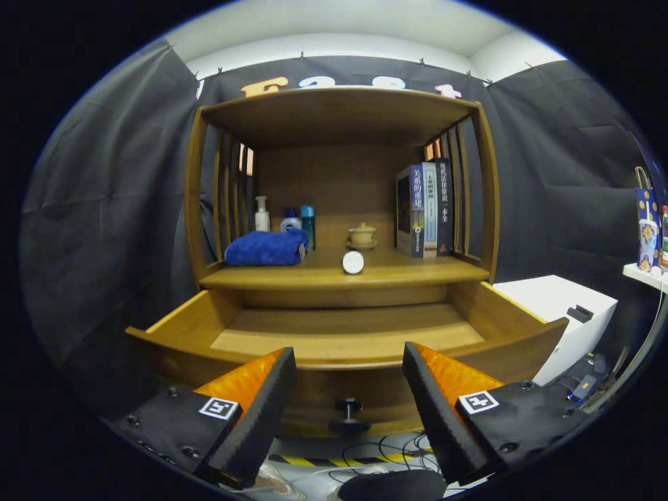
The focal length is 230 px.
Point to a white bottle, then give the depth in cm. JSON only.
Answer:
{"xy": [261, 213], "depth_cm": 67.5}

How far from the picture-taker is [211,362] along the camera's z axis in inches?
6.09

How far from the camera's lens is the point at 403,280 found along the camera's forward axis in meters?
0.362

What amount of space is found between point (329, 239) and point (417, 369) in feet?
2.131

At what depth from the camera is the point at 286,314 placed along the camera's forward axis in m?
0.487

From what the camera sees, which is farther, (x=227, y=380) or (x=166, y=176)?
(x=166, y=176)

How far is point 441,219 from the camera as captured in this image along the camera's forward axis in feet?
1.662

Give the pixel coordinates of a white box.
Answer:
[544,295]

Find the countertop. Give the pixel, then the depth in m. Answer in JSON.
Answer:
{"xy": [411, 268], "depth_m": 0.424}

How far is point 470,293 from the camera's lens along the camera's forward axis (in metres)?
0.395

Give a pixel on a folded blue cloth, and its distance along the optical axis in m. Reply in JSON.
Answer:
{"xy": [267, 248], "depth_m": 0.483}

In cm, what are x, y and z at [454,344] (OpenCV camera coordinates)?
(21.1, 19.0, 33.0)

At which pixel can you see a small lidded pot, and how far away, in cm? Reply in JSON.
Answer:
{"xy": [362, 236], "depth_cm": 63.3}

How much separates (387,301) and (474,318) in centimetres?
20.5

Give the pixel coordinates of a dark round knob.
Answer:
[348,412]

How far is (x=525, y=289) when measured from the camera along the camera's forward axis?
22.18 inches

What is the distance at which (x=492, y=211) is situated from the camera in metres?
0.334

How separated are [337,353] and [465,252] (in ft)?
1.214

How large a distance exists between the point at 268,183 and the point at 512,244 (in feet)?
4.271

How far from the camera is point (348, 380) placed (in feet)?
0.509

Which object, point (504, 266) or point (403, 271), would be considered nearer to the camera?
point (403, 271)

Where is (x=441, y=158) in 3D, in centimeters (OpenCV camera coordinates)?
(26.8, -27.2, 49.1)

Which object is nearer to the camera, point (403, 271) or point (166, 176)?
point (403, 271)
